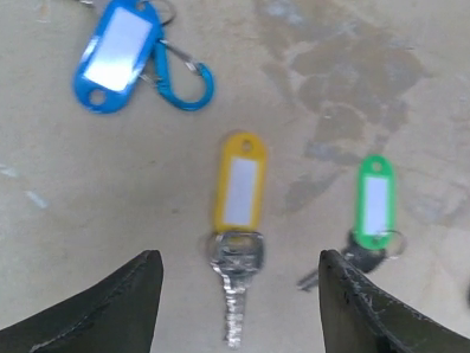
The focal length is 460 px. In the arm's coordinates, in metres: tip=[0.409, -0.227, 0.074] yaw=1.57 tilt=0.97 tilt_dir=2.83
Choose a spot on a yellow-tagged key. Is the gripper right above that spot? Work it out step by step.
Yellow-tagged key: at (244, 151)
Where the gripper would land: (191, 250)
Offset right in the image ≈ 0.023 m
Offset up in the image ≈ 0.044 m
Image right, in the arm's axes = (cos(yaw), sin(yaw)) = (cos(1.57), sin(1.57)) = (0.001, 1.000)
Image up, in the arm's axes = (-sin(yaw), cos(yaw)) = (-1.000, 0.001)
Move = offset right · image right + offset up · image up = 0.023 · (0.001, 1.000) + 0.044 · (-1.000, 0.001) = (-0.044, 0.023) m
Target = tip + move = (0.409, -0.227) + (-0.044, 0.023) = (0.365, -0.204) m
Length of the move = √((-0.044)² + 0.023²) = 0.050 m
Lined up (within 0.02 m)? 0.050 ≥ 0.02, so no
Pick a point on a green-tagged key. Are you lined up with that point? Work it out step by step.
Green-tagged key: at (375, 198)
Where the gripper would land: (191, 250)
Offset right in the image ≈ 0.097 m
Offset up in the image ≈ 0.024 m
Image right, in the arm's axes = (cos(yaw), sin(yaw)) = (cos(1.57), sin(1.57)) = (0.001, 1.000)
Image up, in the arm's axes = (-sin(yaw), cos(yaw)) = (-1.000, 0.001)
Move = offset right · image right + offset up · image up = 0.097 · (0.001, 1.000) + 0.024 · (-1.000, 0.001) = (-0.024, 0.097) m
Target = tip + move = (0.409, -0.227) + (-0.024, 0.097) = (0.385, -0.130) m
Length of the move = √((-0.024)² + 0.097²) = 0.100 m
Lined up (within 0.02 m)? 0.100 ≥ 0.02, so no
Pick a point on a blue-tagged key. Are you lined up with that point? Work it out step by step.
Blue-tagged key: at (129, 31)
Where the gripper would land: (191, 250)
Offset right in the image ≈ -0.030 m
Offset up in the image ≈ 0.086 m
Image right, in the arm's axes = (cos(yaw), sin(yaw)) = (cos(1.57), sin(1.57)) = (0.001, 1.000)
Image up, in the arm's axes = (-sin(yaw), cos(yaw)) = (-1.000, 0.001)
Move = offset right · image right + offset up · image up = -0.030 · (0.001, 1.000) + 0.086 · (-1.000, 0.001) = (-0.086, -0.030) m
Target = tip + move = (0.409, -0.227) + (-0.086, -0.030) = (0.323, -0.257) m
Length of the move = √((-0.086)² + (-0.030)²) = 0.091 m
Lined up (within 0.02 m)? 0.091 ≥ 0.02, so no
